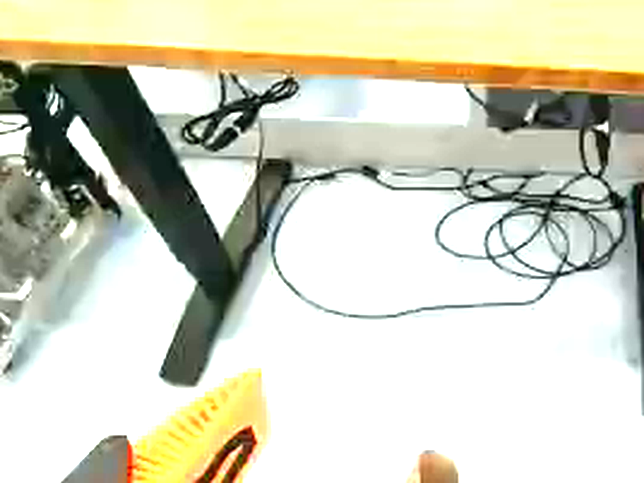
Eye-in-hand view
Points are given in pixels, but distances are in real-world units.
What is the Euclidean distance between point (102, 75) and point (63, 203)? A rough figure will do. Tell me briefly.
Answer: 57 centimetres
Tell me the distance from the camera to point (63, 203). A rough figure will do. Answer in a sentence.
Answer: I'd say 138 centimetres.
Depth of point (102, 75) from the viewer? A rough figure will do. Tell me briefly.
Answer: Looks like 88 centimetres.
